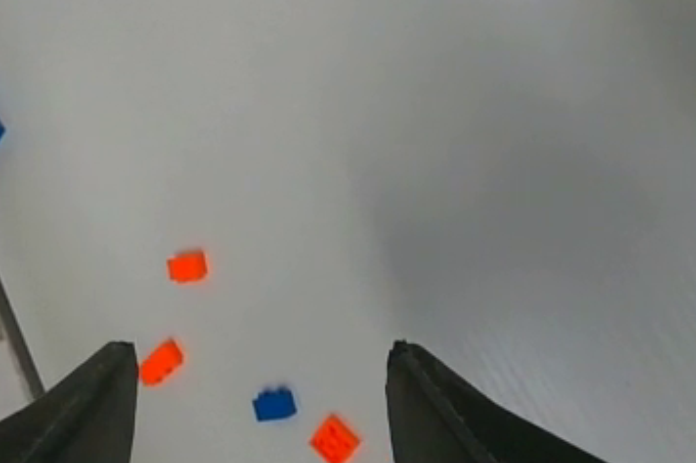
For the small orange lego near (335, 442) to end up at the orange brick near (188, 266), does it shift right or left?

left

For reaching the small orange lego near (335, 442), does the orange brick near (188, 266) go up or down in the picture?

down

